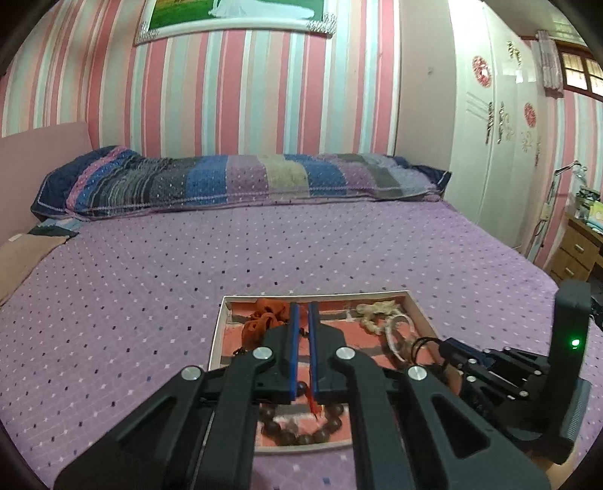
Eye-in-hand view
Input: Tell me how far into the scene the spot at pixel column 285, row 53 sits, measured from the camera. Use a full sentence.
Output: From the viewpoint of this photo, the spot at pixel column 285, row 53 is 1104 mm away.
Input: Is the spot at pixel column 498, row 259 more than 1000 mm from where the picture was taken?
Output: No
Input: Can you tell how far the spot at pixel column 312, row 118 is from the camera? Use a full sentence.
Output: The camera sees the spot at pixel column 312, row 118 at a depth of 1358 mm.
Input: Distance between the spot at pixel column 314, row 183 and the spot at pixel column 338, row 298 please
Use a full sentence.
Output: The 3D distance between the spot at pixel column 314, row 183 and the spot at pixel column 338, row 298 comes to 639 mm.
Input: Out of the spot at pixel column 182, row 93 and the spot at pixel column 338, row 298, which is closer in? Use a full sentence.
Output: For the spot at pixel column 182, row 93 versus the spot at pixel column 338, row 298, closer to the camera is the spot at pixel column 338, row 298.
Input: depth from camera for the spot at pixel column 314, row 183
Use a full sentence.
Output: The spot at pixel column 314, row 183 lies at roughly 922 mm from the camera.
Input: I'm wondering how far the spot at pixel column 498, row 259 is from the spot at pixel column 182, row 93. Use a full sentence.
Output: The direct distance between the spot at pixel column 182, row 93 and the spot at pixel column 498, row 259 works out to 1825 mm.
